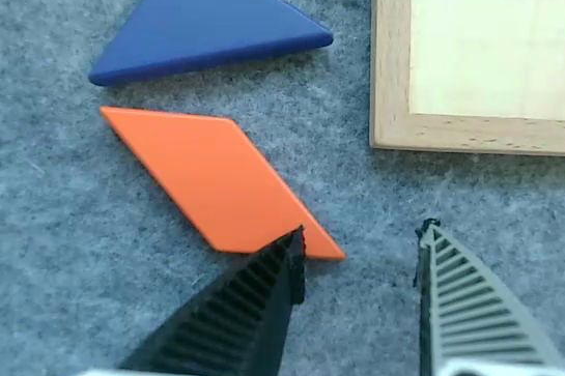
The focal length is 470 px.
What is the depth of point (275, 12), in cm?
12.5
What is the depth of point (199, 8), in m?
0.124
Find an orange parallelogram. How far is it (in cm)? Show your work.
Position in the image: (219, 175)
Endpoints: (184, 215), (260, 151)
Size in the image = sqrt((260 - 184)**2 + (215 - 151)**2) = 99 px
True size ~ 2.5 cm
Distance from the camera = focal length * true size / size in the image = 470 * 2.5 / 99 = 11.9 cm
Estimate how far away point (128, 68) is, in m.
0.122
